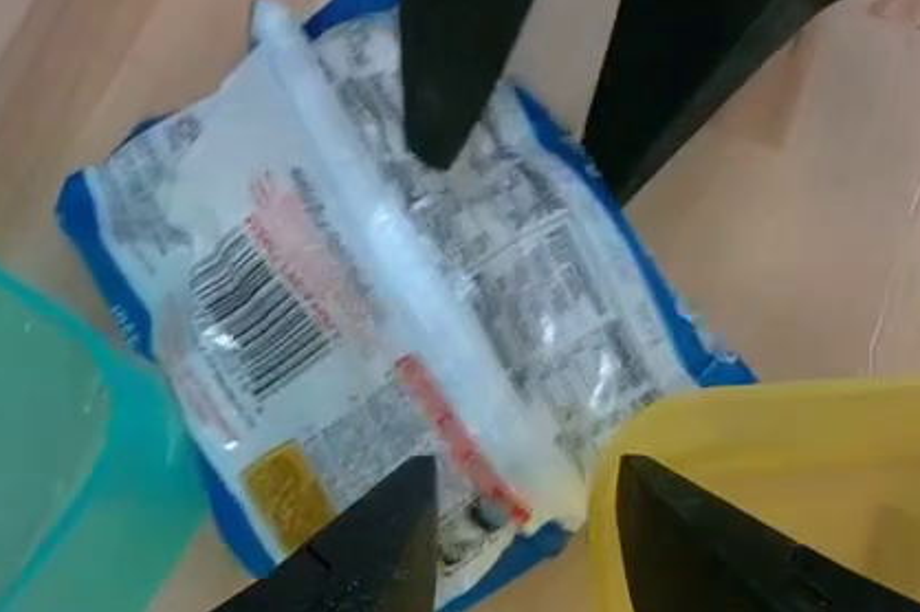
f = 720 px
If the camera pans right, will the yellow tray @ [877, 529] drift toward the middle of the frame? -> Yes.
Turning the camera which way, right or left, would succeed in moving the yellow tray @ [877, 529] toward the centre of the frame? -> Right.
